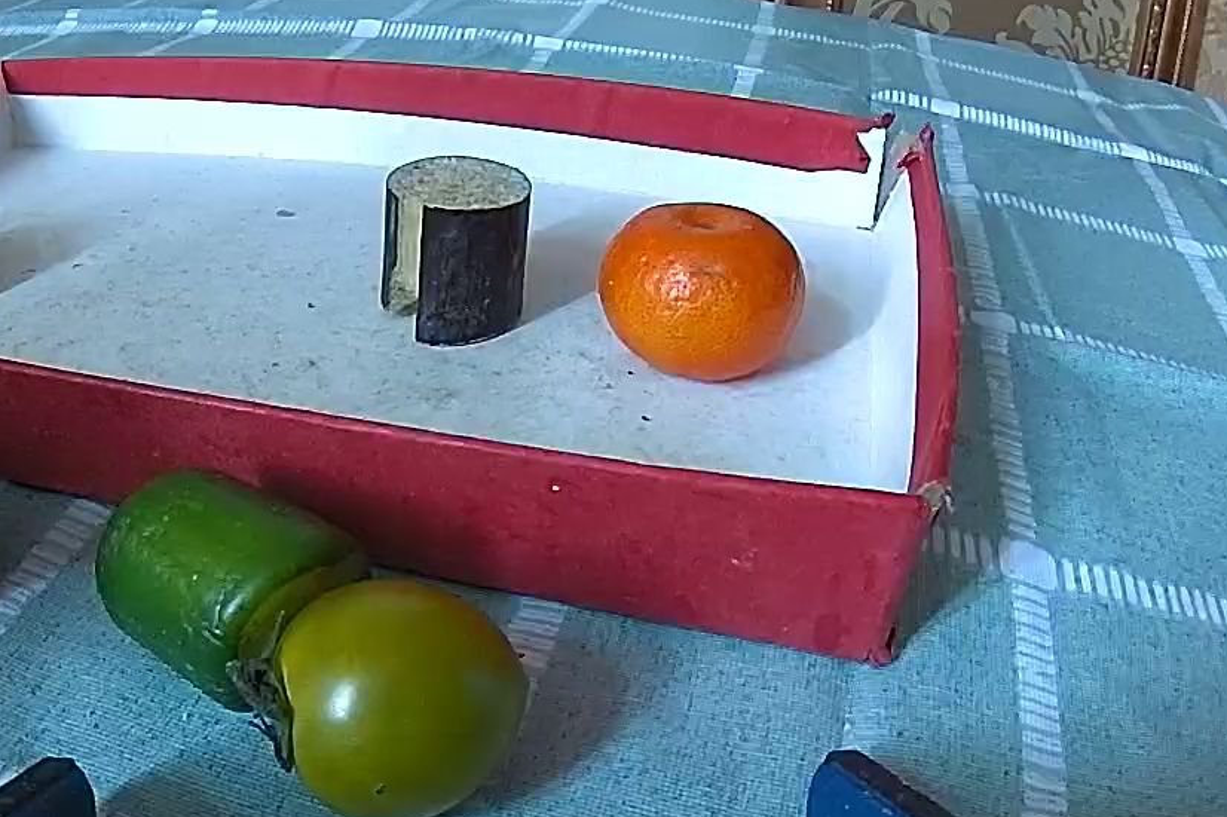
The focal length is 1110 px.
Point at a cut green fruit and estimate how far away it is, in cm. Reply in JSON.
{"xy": [204, 566], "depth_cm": 15.5}
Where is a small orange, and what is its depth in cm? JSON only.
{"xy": [698, 284], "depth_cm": 22.6}
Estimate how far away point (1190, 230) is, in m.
0.338
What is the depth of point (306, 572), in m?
0.154
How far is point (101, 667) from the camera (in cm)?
17.7
